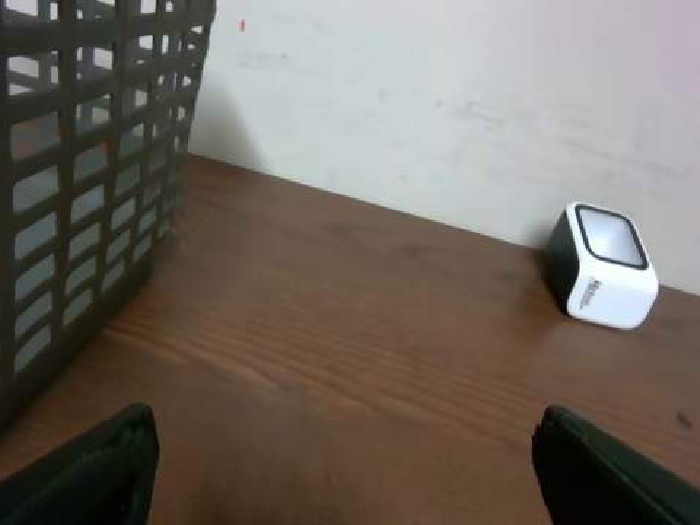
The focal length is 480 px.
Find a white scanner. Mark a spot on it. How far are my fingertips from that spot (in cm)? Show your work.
Where the fingertips would meet: pixel (338, 431), depth ~ 9.5 cm
White scanner: pixel (603, 266), depth ~ 47.6 cm
Forward = object depth - fingertip depth = 47.6 - 9.5 = 38.1 cm
Right of the fingertips ~ 26.3 cm
Down from the fingertips ~ -3.1 cm
Distance = sqrt(forward**2 + right**2 + down**2) = sqrt(38.1**2 + 26.3**2 + (-3.1)**2) = 46.4 cm
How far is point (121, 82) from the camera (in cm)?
22.3
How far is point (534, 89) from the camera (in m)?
0.535
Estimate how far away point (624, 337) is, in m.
0.491
